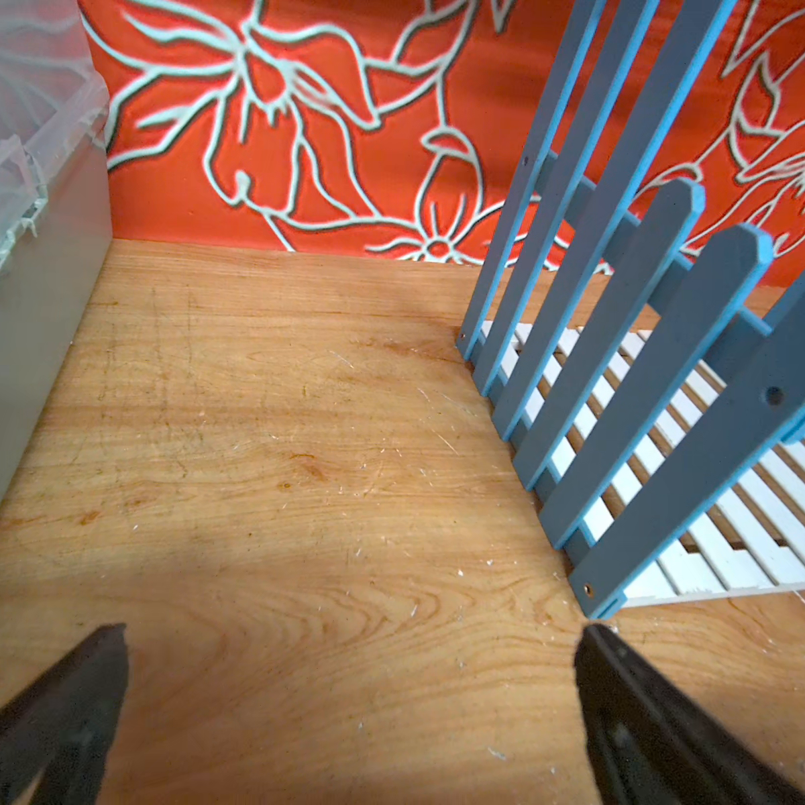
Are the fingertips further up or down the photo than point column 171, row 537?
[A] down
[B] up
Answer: [A] down
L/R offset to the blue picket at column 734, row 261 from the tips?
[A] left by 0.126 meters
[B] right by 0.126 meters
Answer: [B] right by 0.126 meters
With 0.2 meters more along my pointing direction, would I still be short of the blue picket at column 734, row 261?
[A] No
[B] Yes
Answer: [A] No
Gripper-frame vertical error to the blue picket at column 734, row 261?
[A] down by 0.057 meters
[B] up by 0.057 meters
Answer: [B] up by 0.057 meters
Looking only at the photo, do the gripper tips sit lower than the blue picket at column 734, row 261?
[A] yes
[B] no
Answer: [A] yes
